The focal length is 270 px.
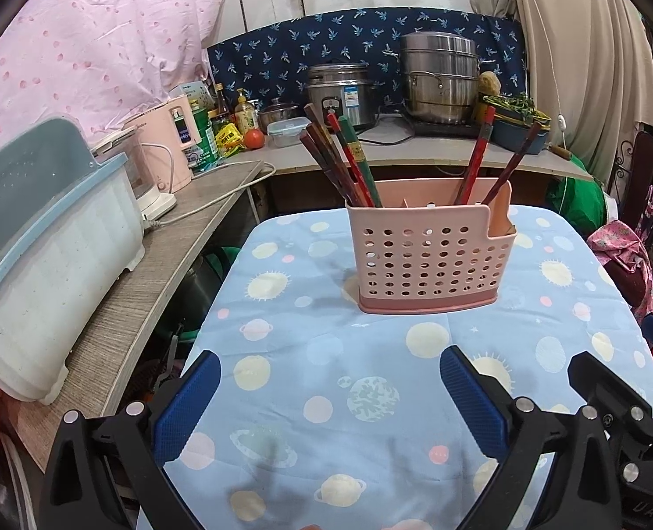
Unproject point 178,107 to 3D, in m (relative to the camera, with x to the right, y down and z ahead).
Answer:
(-0.388, -0.414, 0.540)

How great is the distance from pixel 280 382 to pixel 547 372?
0.998 feet

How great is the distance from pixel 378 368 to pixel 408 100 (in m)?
0.871

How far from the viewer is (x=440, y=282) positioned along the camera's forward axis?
283mm

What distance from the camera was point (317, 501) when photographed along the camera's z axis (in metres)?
0.168

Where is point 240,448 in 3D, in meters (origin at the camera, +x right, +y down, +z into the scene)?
(-0.086, 0.183, 0.214)

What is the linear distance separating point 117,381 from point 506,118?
103.7 centimetres

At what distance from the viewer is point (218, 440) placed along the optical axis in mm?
221

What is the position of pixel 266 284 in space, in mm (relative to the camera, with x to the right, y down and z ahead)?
(-89, 28, 395)

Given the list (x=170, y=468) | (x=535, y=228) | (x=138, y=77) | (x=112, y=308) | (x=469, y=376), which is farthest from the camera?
(x=138, y=77)

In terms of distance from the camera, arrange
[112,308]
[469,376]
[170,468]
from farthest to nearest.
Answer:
[112,308], [170,468], [469,376]

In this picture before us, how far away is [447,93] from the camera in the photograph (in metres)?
0.655

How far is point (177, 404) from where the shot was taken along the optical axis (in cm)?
6.9

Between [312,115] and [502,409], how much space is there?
218mm

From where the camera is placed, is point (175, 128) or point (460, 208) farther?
point (175, 128)

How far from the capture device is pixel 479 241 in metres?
0.240

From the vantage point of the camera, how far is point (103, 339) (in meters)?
0.258

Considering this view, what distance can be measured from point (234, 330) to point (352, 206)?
0.222m

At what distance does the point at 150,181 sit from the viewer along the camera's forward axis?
0.535m

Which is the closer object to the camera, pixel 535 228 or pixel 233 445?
pixel 233 445

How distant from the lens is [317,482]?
0.184 meters

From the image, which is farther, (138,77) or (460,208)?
(138,77)

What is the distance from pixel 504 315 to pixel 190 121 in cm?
78.7
